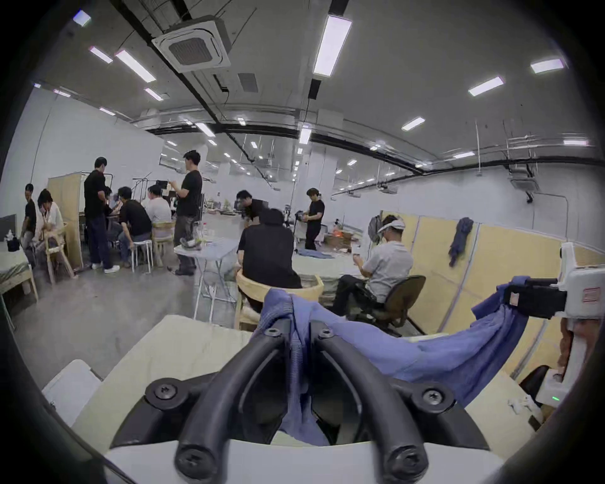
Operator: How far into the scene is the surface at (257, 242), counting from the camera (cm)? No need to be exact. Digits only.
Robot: 115
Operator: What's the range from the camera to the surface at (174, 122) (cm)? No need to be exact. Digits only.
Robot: 458
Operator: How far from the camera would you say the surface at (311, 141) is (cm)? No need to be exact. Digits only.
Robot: 539
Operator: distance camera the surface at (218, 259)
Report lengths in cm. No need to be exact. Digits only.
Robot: 122
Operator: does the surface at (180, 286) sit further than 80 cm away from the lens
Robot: Yes.
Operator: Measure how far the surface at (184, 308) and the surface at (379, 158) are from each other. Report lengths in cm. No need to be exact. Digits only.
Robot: 689
